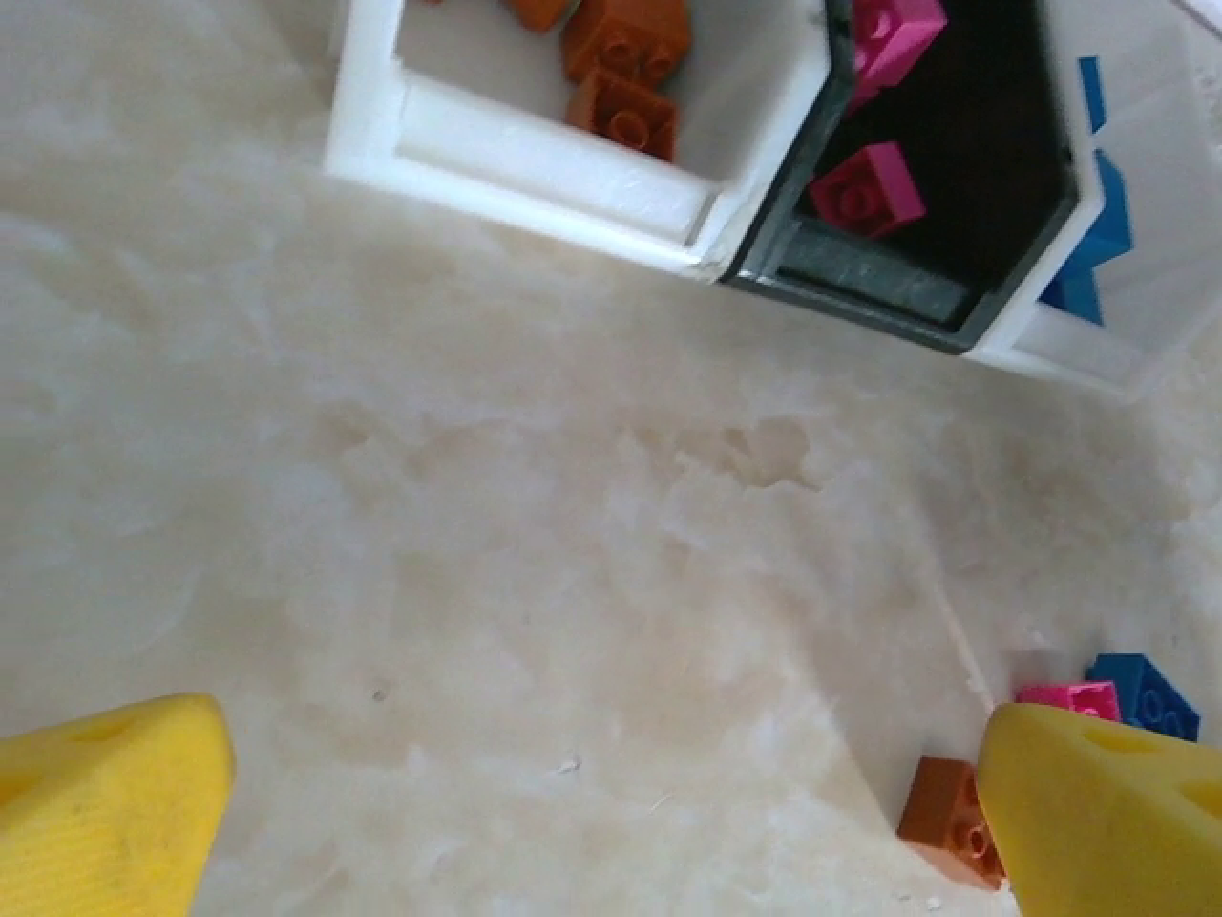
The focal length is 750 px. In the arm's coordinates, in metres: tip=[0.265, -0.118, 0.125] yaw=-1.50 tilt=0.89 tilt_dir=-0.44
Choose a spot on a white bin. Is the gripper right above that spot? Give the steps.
White bin: pixel (1127, 354)
Going straight down, the gripper lands at: (372, 711)
Error right in the image ≈ 0.301 m
Error up in the image ≈ 0.149 m
Image right, in the arm's axes = (cos(yaw), sin(yaw)) = (cos(-1.50), sin(-1.50)) = (0.071, -0.997)
Image up, in the arm's axes = (-sin(yaw), cos(yaw)) = (0.997, 0.071)
Move = error right · image right + error up · image up = 0.301 · (0.071, -0.997) + 0.149 · (0.997, 0.071) = (0.170, -0.290) m
Target = tip + move = (0.265, -0.118) + (0.170, -0.290) = (0.435, -0.408) m
Distance to move = √(0.170² + (-0.290)²) = 0.336 m
Lined up (within 0.02 m)? 0.336 ≥ 0.02, so no
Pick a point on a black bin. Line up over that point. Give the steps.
Black bin: pixel (898, 287)
Going straight down, the gripper lands at: (372, 711)
Error right in the image ≈ 0.160 m
Error up in the image ≈ 0.143 m
Image right, in the arm's axes = (cos(yaw), sin(yaw)) = (cos(-1.50), sin(-1.50)) = (0.071, -0.997)
Image up, in the arm's axes = (-sin(yaw), cos(yaw)) = (0.997, 0.071)
Move = error right · image right + error up · image up = 0.160 · (0.071, -0.997) + 0.143 · (0.997, 0.071) = (0.154, -0.149) m
Target = tip + move = (0.265, -0.118) + (0.154, -0.149) = (0.419, -0.267) m
Distance to move = √(0.154² + (-0.149)²) = 0.214 m
Lined up before moving (within 0.02 m)? 0.214 ≥ 0.02, so no
